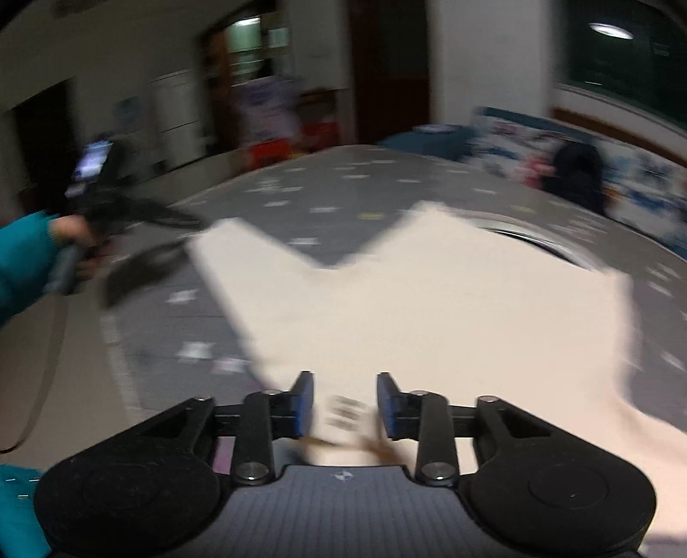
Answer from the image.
Question: Say the depth of the point at column 225, row 204. I need it in centimeters.
Answer: 51 cm

Question: Quick one: depth of the point at column 183, row 56? I need it in centimeters.
Answer: 317 cm

Question: what is distance of the point at column 430, row 84 to the camera
I need it in centimeters.
Answer: 184 cm

Question: Pick the nearer of the point at column 292, row 49 and the point at column 410, row 269.
Answer: the point at column 410, row 269

Question: distance camera the point at column 331, row 271
I need it in centimeters.
Answer: 32 cm

Question: Is the point at column 235, row 138 nearer than 500 cm to the camera or not? True or false?
Answer: true

